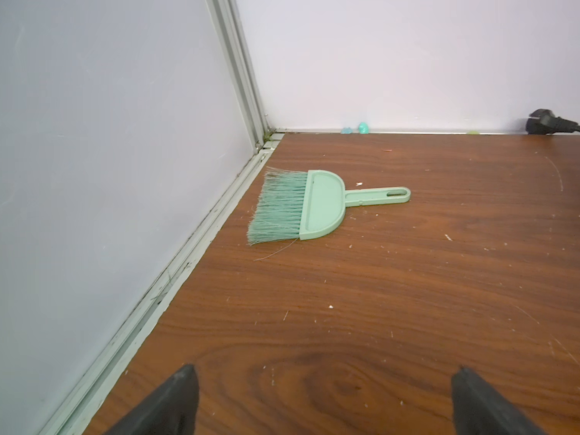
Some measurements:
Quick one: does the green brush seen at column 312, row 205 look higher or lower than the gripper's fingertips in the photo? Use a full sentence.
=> In the photo, the green brush seen at column 312, row 205 appears higher than the gripper's fingertips.
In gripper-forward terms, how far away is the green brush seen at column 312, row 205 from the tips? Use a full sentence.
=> The axial distance from the jaws to the green brush seen at column 312, row 205 is 23.8 cm.
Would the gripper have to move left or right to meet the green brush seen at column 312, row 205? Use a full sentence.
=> The green brush seen at column 312, row 205 is positioned to the gripper's left.
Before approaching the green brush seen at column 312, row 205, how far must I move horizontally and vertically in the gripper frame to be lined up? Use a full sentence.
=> The sideways and vertical offset from the gripper's axis to the green brush seen at column 312, row 205 is 1.2 cm to the left and 4.5 cm down.
